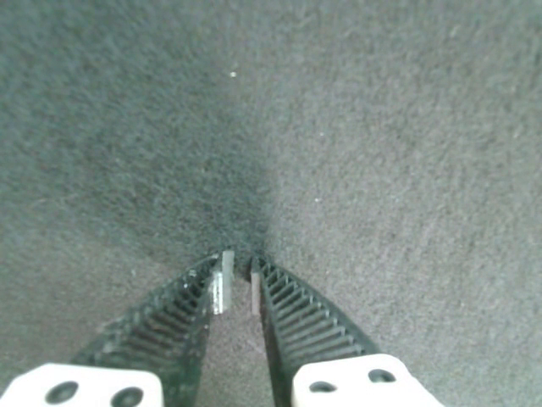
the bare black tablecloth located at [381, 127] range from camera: 5.3 inches
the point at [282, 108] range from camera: 5.2 inches
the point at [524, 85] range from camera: 5.1 inches
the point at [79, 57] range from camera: 5.1 inches
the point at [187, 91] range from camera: 5.2 inches
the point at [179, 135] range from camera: 5.3 inches
